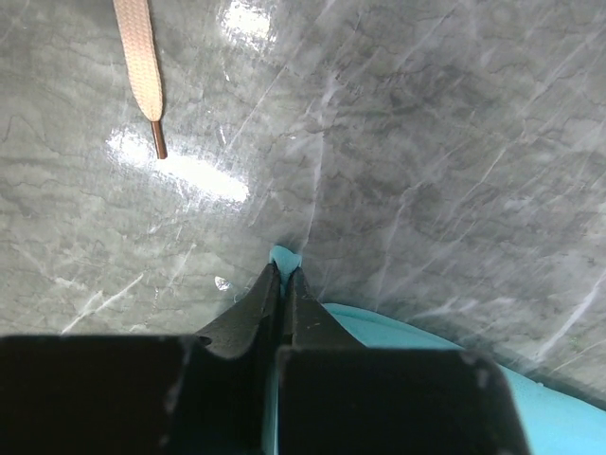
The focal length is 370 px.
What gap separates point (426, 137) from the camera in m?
0.13

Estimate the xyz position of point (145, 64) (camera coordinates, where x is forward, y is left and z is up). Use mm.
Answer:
(119, 50, 53)

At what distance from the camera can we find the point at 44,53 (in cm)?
11.9

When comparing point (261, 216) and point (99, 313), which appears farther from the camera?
point (99, 313)

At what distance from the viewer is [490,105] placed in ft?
0.40

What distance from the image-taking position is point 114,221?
145 mm

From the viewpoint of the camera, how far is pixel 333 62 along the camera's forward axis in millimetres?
118

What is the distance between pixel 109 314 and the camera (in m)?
0.17

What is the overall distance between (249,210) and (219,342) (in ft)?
0.24

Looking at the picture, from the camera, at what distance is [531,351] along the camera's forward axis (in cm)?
16.8

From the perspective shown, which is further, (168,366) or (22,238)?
(22,238)

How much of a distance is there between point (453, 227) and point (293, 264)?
64mm

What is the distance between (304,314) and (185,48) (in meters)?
0.09

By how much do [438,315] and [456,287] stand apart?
0.050ft

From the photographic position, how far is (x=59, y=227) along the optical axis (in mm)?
147

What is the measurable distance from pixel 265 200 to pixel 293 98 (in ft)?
0.12

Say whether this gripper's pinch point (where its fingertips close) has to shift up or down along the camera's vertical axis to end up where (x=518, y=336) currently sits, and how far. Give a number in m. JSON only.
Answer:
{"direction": "down", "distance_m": 0.030}

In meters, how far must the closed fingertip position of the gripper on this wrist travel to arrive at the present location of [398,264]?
0.04

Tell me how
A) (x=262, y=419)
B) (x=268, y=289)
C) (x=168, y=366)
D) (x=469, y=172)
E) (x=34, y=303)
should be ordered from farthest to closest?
(x=34, y=303) > (x=469, y=172) > (x=268, y=289) > (x=262, y=419) > (x=168, y=366)

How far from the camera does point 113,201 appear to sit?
14.2cm

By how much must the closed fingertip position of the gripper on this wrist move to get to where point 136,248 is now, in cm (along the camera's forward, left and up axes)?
(0.1, 6.1, 1.0)

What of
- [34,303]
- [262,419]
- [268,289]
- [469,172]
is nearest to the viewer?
[262,419]

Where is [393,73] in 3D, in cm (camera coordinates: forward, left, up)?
(11.9, -3.0, 5.0)

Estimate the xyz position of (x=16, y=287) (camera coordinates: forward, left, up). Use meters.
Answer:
(0.161, 0.125, -0.025)

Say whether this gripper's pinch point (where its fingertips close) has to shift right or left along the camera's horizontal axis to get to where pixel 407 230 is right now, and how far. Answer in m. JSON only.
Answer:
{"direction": "right", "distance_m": 0.047}

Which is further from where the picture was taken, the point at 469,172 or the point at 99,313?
the point at 99,313

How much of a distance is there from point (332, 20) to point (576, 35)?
75 mm
